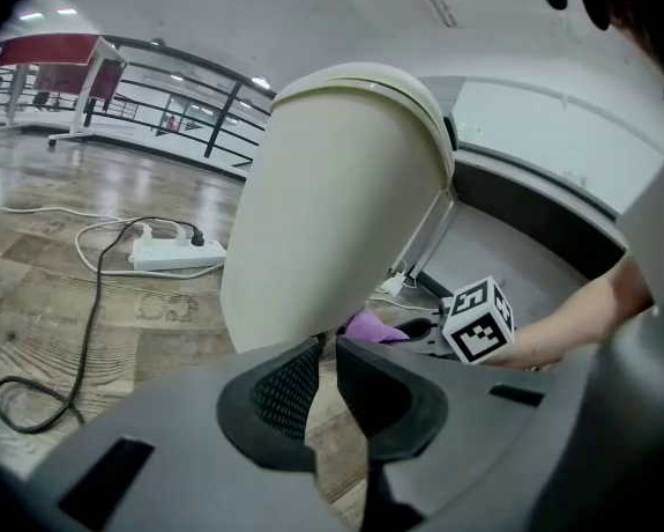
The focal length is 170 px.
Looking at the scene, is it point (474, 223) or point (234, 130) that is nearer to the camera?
point (474, 223)

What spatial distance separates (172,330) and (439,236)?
152.5cm

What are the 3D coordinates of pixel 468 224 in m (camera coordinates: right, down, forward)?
(1.030, -0.295, 1.110)

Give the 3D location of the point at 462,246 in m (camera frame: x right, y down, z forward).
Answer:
(0.981, -0.131, 1.140)

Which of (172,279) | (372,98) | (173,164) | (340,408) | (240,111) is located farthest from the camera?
(240,111)

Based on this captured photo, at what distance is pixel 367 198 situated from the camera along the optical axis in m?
0.134

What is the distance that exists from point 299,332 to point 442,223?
55.43 inches

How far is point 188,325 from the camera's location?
0.780 ft

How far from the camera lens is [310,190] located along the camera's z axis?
0.143 meters

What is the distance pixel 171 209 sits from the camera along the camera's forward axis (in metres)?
0.487

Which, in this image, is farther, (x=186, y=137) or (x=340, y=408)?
(x=186, y=137)

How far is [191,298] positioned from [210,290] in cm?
4.8

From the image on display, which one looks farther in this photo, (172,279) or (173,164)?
(173,164)

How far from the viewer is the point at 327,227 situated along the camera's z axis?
14.6 cm

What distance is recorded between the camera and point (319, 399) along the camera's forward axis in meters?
0.248

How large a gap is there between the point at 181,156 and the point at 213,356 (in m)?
1.888

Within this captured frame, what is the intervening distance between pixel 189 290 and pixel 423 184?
0.422 meters

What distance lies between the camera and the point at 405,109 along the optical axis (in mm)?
97

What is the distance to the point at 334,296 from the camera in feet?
0.602

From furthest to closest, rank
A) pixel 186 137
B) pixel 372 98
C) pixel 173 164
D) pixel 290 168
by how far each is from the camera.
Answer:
pixel 186 137
pixel 173 164
pixel 290 168
pixel 372 98

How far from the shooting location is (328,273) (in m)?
0.165

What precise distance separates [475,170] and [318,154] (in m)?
0.843

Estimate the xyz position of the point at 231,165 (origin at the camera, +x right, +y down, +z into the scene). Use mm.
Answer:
(-1104, -1087, 1583)
